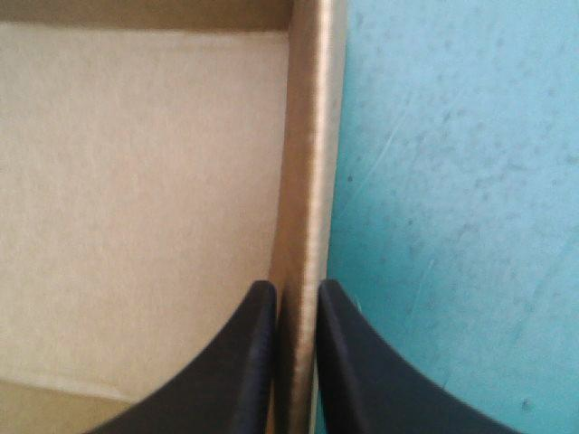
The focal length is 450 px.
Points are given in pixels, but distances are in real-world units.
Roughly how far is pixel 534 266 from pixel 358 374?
136 millimetres

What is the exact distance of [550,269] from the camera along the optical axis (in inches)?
7.09

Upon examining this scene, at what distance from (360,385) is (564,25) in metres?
0.176

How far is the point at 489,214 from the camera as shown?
18.4cm

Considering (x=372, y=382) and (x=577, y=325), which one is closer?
(x=372, y=382)

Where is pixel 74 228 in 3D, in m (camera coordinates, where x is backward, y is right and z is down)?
(-0.203, -0.097, 0.015)

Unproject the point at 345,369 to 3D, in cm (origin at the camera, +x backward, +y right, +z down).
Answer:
(-7.8, 1.0, 3.0)

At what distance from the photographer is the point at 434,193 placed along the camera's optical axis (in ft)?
0.615

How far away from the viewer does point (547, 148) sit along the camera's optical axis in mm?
180

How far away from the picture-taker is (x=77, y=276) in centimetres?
20.4

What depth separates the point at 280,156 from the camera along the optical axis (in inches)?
7.44

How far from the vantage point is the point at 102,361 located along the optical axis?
0.203 m

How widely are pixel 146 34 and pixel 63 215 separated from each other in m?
0.089

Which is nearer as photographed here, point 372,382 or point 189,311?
point 372,382

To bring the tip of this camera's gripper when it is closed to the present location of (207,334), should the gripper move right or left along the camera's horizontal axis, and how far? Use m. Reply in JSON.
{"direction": "left", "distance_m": 0.037}

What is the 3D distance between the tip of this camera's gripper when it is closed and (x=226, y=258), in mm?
78

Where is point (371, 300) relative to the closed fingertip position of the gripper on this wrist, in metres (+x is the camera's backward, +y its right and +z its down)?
(-0.069, 0.034, 0.013)

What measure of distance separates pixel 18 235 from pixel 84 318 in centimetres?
4.9

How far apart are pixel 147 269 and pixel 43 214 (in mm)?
54

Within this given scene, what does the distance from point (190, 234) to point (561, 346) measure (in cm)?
15.8

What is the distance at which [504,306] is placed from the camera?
18.3 cm

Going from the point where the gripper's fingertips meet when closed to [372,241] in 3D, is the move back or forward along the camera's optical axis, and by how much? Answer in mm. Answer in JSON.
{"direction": "forward", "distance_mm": 69}

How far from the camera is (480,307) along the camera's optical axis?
0.184 meters

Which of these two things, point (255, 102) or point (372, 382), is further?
point (255, 102)

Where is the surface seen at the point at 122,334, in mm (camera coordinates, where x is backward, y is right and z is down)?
(-202, -74, 62)
